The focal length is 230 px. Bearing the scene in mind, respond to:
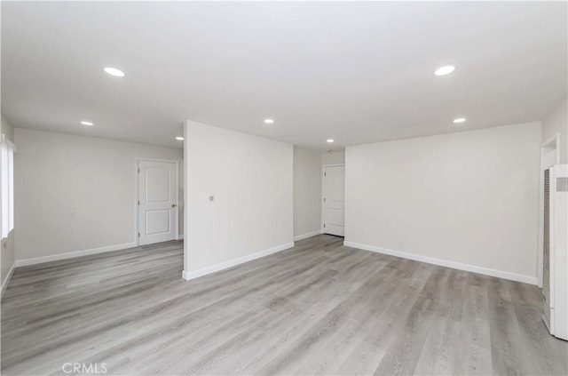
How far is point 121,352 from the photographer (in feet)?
6.63

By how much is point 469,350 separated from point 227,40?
10.8 ft

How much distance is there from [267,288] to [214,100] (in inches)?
105

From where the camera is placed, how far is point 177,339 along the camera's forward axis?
7.25 feet

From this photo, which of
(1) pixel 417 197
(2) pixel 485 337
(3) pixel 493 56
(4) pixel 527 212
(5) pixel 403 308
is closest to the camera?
(3) pixel 493 56

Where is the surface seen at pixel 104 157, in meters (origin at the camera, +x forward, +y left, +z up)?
(5.07, 4.02, 0.68)

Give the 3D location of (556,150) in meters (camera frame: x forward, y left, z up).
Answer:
(3.06, -3.68, 0.50)

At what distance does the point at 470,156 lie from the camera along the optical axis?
4039 millimetres

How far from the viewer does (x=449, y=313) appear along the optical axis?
2.69 metres

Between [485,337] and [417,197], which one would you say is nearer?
[485,337]

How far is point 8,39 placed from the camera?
1.56 m

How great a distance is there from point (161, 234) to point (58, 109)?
3755 mm

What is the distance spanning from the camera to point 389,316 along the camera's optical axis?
2.63 meters

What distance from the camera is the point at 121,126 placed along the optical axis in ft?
13.0

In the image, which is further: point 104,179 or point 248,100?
point 104,179

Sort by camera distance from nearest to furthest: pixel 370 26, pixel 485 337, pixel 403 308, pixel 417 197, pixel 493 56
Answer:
pixel 370 26, pixel 493 56, pixel 485 337, pixel 403 308, pixel 417 197

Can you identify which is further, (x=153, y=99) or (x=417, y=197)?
(x=417, y=197)

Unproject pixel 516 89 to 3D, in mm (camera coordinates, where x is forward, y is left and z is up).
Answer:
(2336, -2394, 1016)

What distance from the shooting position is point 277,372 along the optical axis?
1.81 meters

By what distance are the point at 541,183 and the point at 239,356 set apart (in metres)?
4.74

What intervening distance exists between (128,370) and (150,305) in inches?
43.1

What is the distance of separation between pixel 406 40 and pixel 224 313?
3135 millimetres

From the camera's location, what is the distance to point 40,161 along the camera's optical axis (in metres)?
4.34
